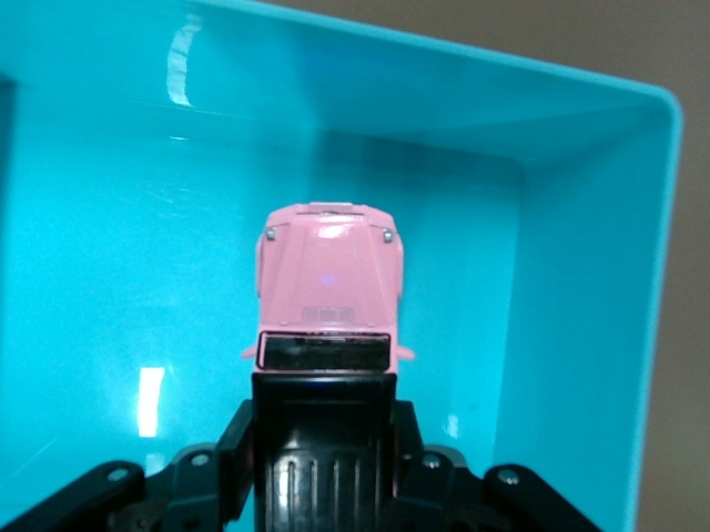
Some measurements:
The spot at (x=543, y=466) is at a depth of 0.232 m.
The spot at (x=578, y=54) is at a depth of 0.279 m.
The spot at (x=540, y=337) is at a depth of 0.248 m.
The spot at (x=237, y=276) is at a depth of 0.241 m.
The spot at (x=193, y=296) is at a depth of 0.237 m.
